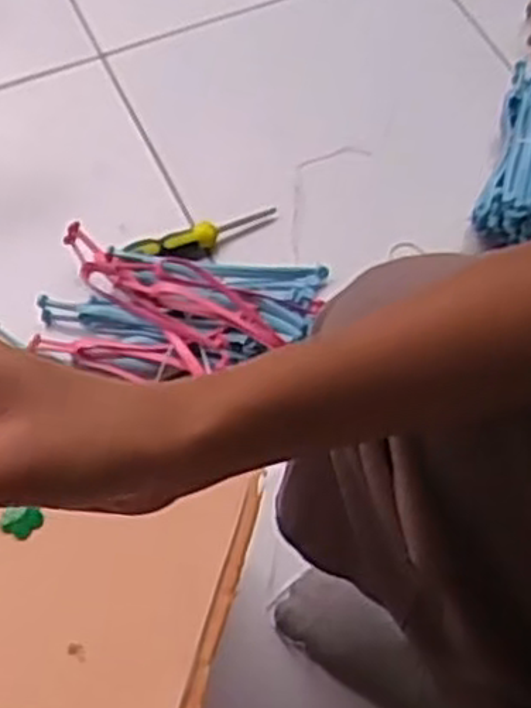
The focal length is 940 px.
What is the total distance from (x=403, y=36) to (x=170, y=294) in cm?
43.8

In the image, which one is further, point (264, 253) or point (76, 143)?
point (76, 143)

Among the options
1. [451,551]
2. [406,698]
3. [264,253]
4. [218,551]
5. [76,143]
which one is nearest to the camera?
[451,551]

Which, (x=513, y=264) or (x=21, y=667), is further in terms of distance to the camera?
(x=21, y=667)

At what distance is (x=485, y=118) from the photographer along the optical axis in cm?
110.4

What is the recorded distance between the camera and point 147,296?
82.7cm

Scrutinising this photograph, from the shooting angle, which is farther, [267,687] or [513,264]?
[267,687]

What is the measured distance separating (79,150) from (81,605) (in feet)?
2.050

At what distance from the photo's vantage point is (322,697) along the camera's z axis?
27.35 inches

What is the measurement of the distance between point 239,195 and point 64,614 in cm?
69.8

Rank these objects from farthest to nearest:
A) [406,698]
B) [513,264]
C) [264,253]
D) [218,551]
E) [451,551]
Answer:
[264,253], [406,698], [218,551], [451,551], [513,264]

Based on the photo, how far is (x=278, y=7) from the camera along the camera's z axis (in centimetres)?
102.8

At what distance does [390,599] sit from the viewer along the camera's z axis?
0.563 meters

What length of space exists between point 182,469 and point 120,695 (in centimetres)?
21.3

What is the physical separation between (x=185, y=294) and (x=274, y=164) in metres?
0.330

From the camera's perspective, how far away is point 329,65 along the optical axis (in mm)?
1058

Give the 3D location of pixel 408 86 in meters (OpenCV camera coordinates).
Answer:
(0.162, -0.301, 1.080)

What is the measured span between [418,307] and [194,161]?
29.59 inches

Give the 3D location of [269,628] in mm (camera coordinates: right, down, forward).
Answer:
(3, 211, 716)

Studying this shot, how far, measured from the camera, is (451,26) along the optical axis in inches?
41.66

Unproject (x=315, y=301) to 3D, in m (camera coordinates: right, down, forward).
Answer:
(0.045, -0.046, 0.849)

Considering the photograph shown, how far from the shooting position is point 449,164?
3.691 feet

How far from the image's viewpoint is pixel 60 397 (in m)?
0.297
